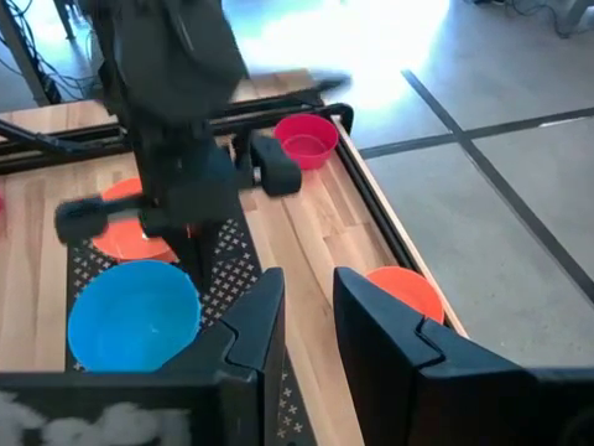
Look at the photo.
The spot at (140, 36) and the spot at (134, 327) differ in depth, and the closer of them is the spot at (140, 36).
The z-distance from the camera to the spot at (500, 124) is 2.26 metres.
The depth of the spot at (21, 149) is 0.73 metres.
Seen from the camera, the spot at (519, 209) lies at a depth of 1.86 metres.
Seen from the camera, the spot at (582, 253) lies at a depth of 1.73 metres.
In this image, the depth of the spot at (566, 266) is roughly 1.68 metres.
